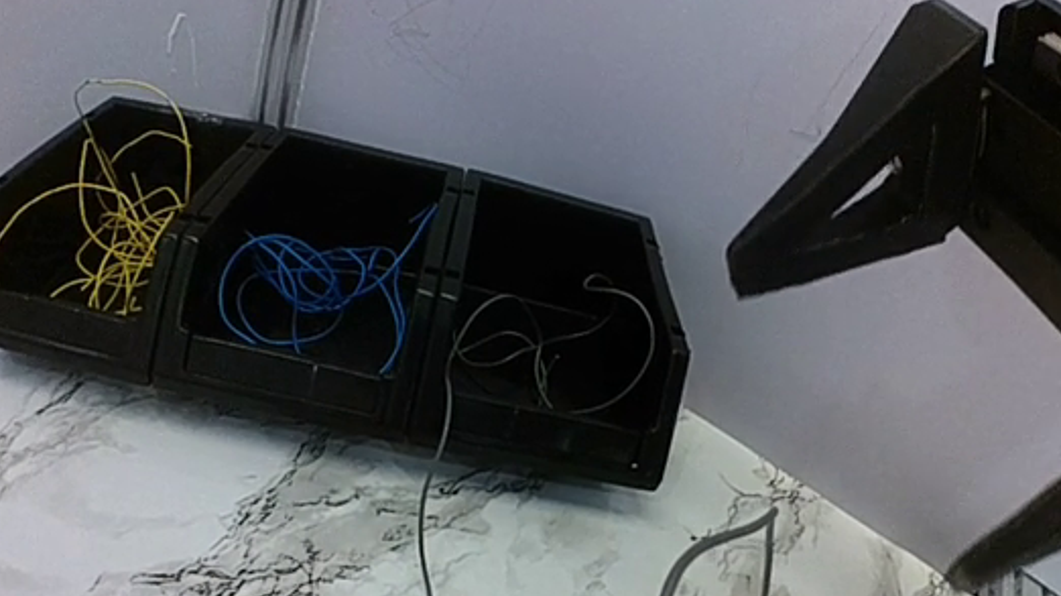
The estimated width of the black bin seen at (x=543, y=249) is twelve centimetres.
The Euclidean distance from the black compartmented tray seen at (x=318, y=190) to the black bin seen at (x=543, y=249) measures fifteen centimetres.
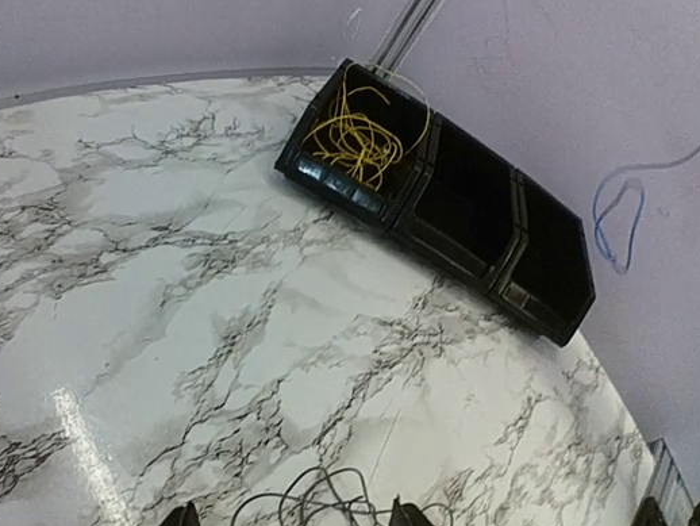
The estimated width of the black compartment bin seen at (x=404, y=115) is twelve centimetres.
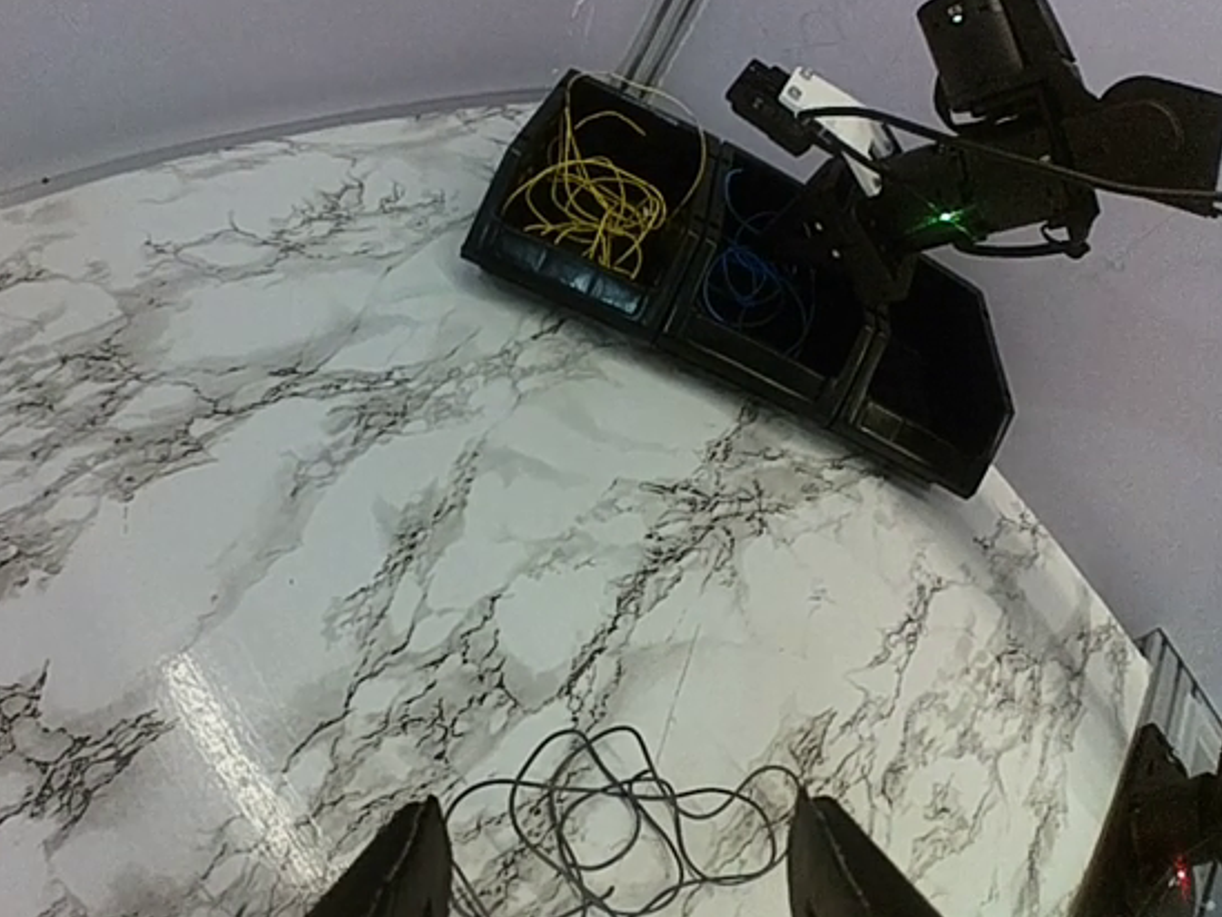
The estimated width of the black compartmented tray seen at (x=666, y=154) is twelve centimetres.
